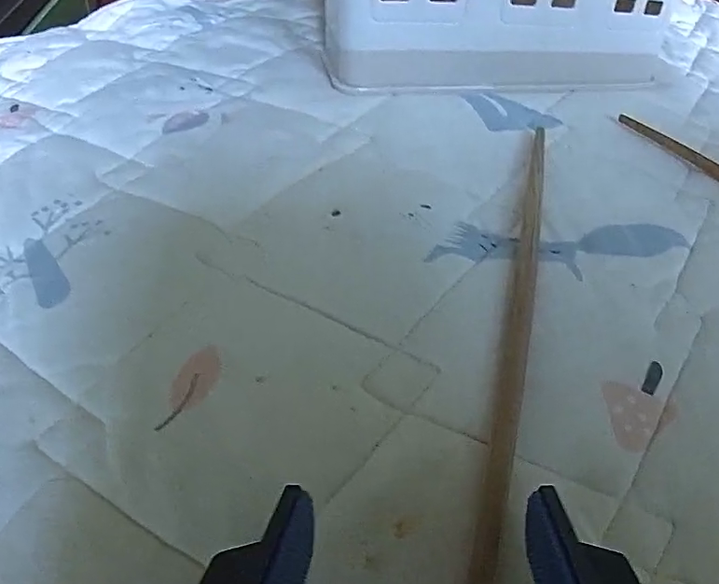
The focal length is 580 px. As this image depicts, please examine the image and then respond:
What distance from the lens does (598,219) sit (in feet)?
0.685

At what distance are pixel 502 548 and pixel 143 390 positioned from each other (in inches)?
4.21

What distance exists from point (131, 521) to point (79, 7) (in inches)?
35.01

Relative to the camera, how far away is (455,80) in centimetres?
27.2

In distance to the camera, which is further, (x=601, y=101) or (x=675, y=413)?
(x=601, y=101)

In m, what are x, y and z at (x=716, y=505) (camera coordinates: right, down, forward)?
(0.098, 0.057, 0.128)

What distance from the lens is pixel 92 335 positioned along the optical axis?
0.558 feet

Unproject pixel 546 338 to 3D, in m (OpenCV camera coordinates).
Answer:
(0.057, 0.014, 0.169)

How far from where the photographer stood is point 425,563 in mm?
123

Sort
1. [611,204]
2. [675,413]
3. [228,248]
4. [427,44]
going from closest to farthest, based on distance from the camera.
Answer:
[675,413] < [228,248] < [611,204] < [427,44]

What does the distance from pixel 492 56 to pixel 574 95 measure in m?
0.052

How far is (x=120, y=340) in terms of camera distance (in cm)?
16.9

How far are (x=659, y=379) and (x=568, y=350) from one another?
31 millimetres

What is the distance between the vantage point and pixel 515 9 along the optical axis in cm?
24.7

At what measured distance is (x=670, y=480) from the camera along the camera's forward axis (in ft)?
0.442

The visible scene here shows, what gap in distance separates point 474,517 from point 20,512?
122 millimetres

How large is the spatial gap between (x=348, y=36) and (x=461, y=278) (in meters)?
0.141

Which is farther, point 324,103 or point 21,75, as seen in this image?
point 21,75

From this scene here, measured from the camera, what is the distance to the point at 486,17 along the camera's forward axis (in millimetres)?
249

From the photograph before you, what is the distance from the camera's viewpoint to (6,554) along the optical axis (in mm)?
120

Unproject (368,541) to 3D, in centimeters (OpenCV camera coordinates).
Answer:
(0.1, 5.9, 12.7)

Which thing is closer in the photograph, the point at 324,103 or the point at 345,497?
the point at 345,497

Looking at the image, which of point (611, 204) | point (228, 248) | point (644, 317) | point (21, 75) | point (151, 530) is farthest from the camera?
point (21, 75)
